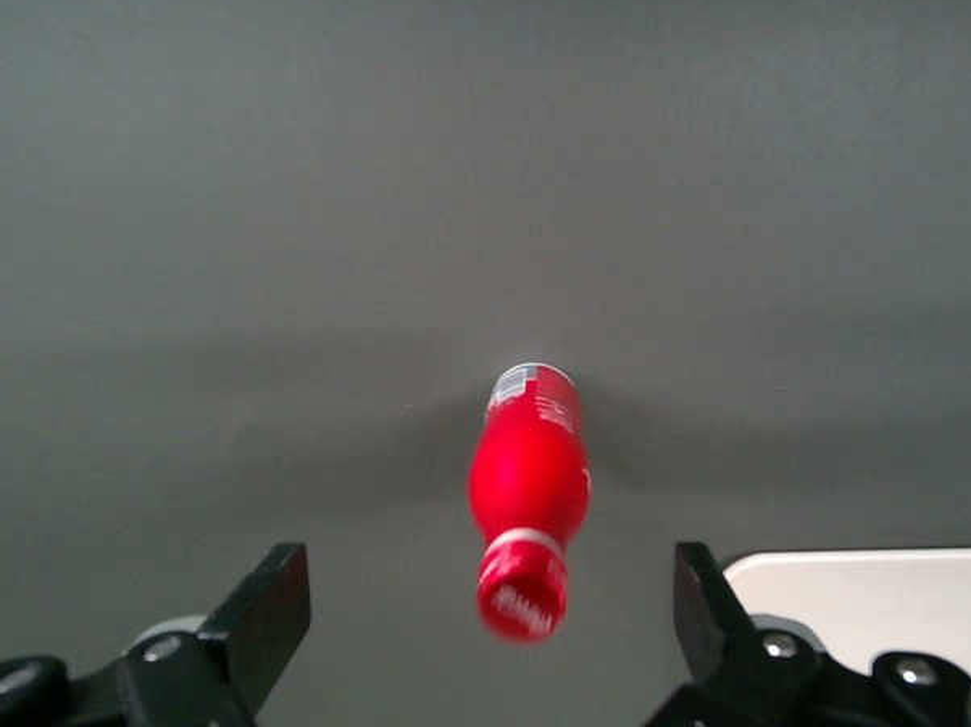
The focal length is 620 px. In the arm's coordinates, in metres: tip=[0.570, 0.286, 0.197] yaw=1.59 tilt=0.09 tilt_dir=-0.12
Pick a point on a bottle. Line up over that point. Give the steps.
Bottle: pixel (528, 473)
Where the gripper would land: (506, 397)
Offset right in the image ≈ 0.010 m
Offset up in the image ≈ -0.011 m
Image right, in the arm's axes = (cos(yaw), sin(yaw)) = (cos(1.59), sin(1.59)) = (-0.019, 1.000)
Image up, in the arm's axes = (-sin(yaw), cos(yaw)) = (-1.000, -0.019)
Move = offset right × image right + offset up × image up = 0.010 × (-0.019, 1.000) + (-0.011) × (-1.000, -0.019) = (0.011, 0.010) m
Goal = tip + move = (0.570, 0.286) + (0.011, 0.010) = (0.581, 0.296) m
Distance to move = √(0.011² + 0.010²) = 0.015 m
Lined up before moving (within 0.02 m)? 0.015 < 0.02, so yes
